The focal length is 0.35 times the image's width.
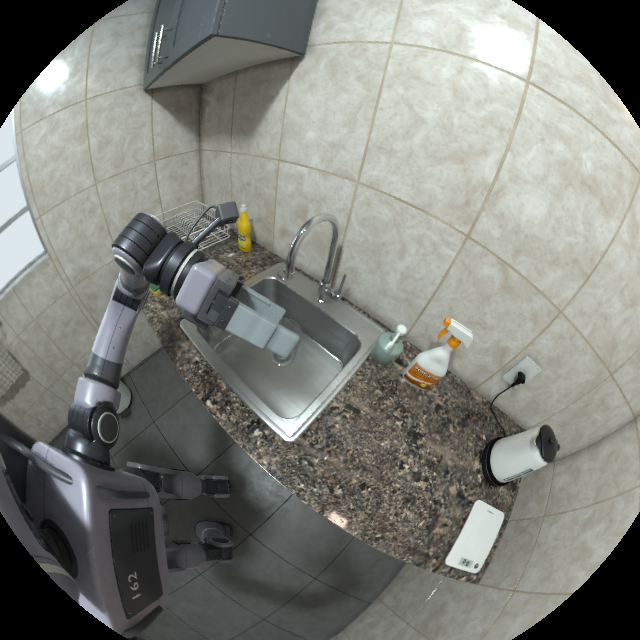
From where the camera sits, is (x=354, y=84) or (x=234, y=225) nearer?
(x=354, y=84)

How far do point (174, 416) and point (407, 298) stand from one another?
156.1cm

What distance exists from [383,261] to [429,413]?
0.495 m

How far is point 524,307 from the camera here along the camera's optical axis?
42.7cm

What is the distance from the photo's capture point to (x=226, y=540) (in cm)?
55.8

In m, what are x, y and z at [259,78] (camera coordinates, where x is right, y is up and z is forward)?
(-0.228, 0.911, 0.469)

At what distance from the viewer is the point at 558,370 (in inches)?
15.68

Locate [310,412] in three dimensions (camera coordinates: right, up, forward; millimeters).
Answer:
(-25, -242, 554)

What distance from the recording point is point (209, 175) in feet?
3.215

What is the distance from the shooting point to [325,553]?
31.82 inches

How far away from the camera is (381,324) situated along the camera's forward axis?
0.803 meters

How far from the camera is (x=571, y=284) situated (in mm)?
298

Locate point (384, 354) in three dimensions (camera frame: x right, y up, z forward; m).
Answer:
(0.192, -0.103, 0.645)

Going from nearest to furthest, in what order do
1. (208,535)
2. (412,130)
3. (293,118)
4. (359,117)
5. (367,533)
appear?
(367,533)
(412,130)
(359,117)
(293,118)
(208,535)

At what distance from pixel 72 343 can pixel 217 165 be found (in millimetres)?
1407

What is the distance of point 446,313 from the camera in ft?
2.015

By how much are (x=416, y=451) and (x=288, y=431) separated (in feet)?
1.172

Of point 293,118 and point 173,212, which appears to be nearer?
point 293,118

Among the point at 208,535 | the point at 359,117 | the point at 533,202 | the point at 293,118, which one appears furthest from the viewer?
the point at 208,535

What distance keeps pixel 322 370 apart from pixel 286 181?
28.57 inches

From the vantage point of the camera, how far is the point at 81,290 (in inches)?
29.42

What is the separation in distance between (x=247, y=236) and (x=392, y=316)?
0.695 metres
